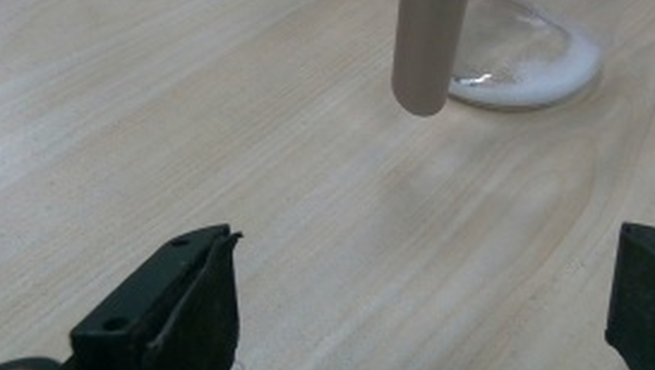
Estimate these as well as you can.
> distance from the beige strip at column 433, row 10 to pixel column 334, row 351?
8.8 centimeters
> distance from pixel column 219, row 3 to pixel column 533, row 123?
13.8 centimeters
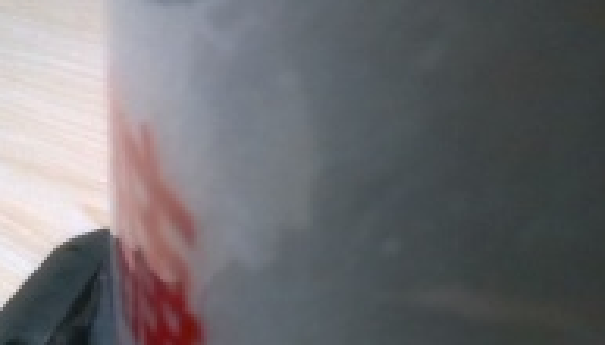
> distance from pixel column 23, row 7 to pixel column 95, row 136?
24.8 centimeters
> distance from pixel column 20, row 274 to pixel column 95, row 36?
26.3 centimeters
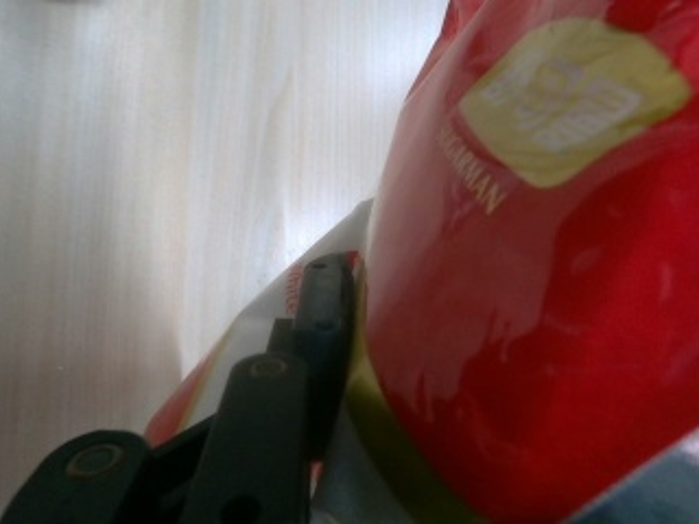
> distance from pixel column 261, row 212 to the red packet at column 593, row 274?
22.0 centimeters
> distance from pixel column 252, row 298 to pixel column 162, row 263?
5.7 centimeters
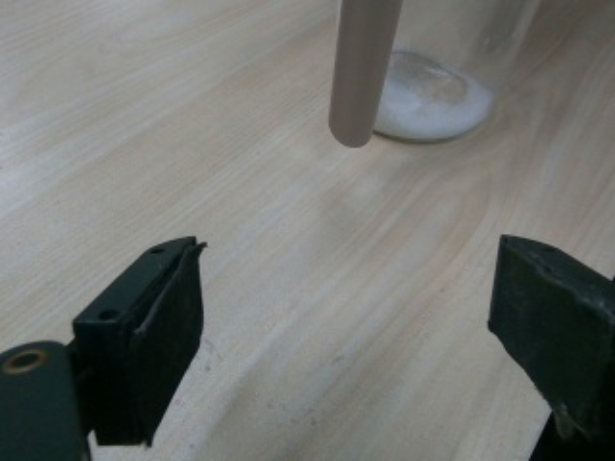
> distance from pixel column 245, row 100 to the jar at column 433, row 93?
9.4 centimeters
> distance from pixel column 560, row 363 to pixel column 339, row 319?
7.2 centimeters
